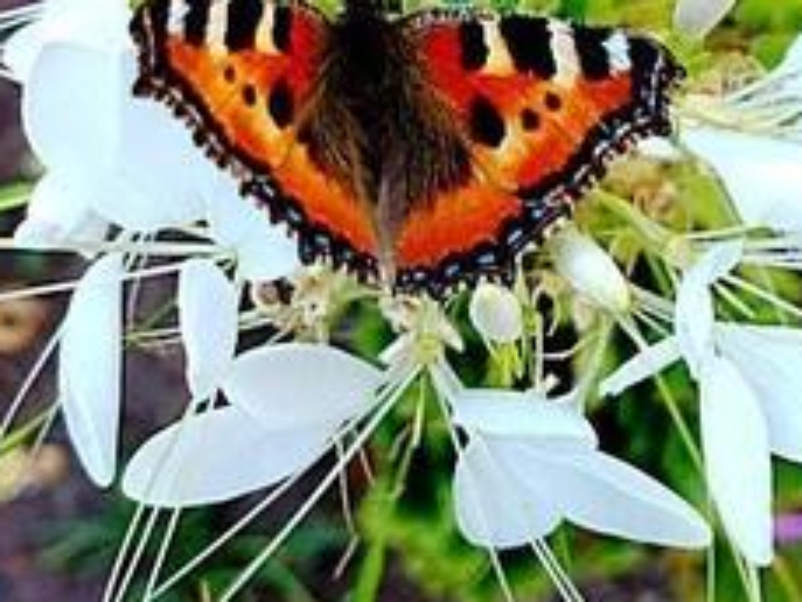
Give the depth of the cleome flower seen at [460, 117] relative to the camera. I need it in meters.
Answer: 0.274 m
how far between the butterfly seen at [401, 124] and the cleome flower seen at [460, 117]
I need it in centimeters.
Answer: 0.5 cm
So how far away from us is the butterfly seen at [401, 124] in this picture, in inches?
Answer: 10.8 in
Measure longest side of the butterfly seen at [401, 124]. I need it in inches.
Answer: 1.9 in
